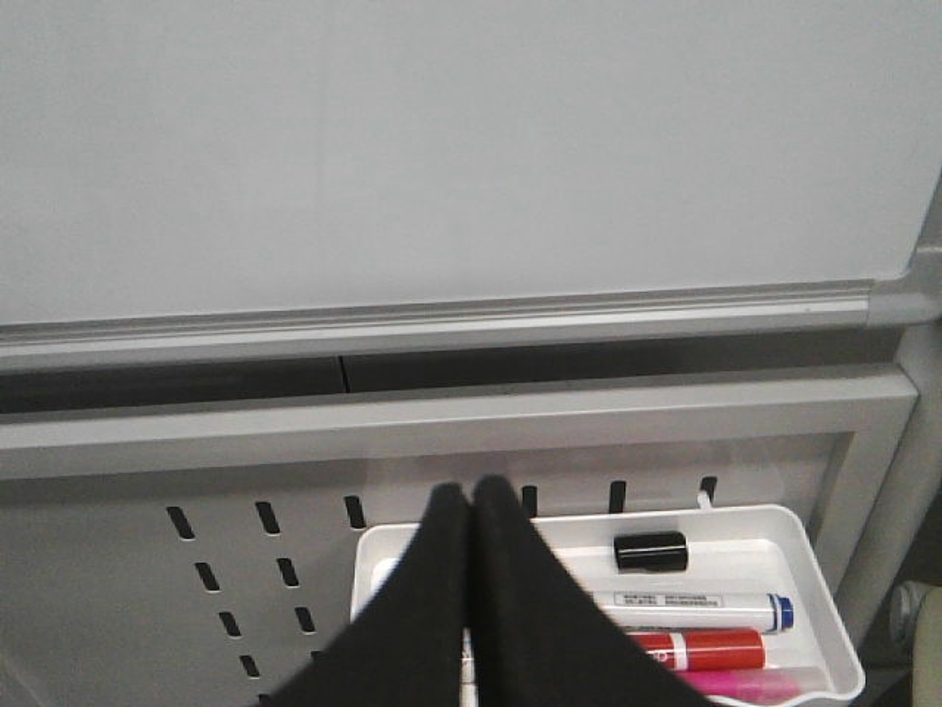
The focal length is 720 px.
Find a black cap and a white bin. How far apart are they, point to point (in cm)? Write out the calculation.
Black cap: at (651, 551), depth ≈ 33.0 cm
White bin: at (780, 530), depth ≈ 33.3 cm
Offset across the image ≈ 6.0 cm
Depth offset = 33.3 − 33.0 = 0.3 cm
Straight-line distance = √(offset across the image² + depth offset²) = √(6.0² + 0.3²) = 6.0 cm
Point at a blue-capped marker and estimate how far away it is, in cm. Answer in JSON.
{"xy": [707, 607], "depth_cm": 31.1}
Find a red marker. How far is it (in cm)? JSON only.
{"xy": [707, 648], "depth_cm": 29.9}
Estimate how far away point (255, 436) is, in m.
0.306
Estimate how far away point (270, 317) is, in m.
0.308
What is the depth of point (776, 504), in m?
0.359
